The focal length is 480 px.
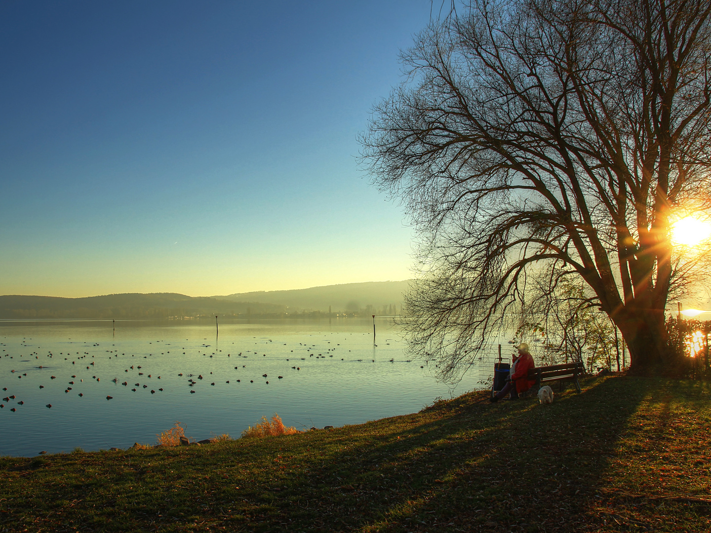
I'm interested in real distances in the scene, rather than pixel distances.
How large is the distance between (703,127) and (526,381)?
10.2 meters

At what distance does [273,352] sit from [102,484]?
5016 centimetres

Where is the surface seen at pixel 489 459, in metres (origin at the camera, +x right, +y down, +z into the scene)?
(2.11, 3.04, 7.66)

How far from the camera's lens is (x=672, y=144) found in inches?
247

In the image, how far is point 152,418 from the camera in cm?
2123

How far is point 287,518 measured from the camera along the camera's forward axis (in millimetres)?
5677

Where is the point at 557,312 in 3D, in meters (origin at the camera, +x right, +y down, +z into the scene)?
(7.60, 1.74, 18.39)

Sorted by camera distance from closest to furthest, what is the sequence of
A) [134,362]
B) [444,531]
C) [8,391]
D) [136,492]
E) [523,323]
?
1. [444,531]
2. [136,492]
3. [523,323]
4. [8,391]
5. [134,362]

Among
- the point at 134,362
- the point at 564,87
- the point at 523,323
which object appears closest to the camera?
the point at 564,87

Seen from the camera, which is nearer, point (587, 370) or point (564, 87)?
point (564, 87)

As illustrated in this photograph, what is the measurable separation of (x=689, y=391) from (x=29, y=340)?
287 feet

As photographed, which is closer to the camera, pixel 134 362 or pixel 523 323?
pixel 523 323

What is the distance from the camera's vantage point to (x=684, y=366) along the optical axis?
16.0 m

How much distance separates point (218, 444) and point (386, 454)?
4.93 m

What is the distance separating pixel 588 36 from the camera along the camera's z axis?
13.5 m

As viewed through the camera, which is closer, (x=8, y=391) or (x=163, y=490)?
(x=163, y=490)

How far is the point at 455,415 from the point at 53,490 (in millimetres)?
9889

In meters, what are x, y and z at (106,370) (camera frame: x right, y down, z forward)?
(-20.44, 8.52, 38.67)

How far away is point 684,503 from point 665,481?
2.50 ft

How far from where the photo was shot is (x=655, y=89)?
8672 mm

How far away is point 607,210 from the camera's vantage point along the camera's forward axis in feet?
50.6

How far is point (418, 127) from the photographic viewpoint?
633 inches

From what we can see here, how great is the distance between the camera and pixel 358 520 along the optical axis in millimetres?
5570
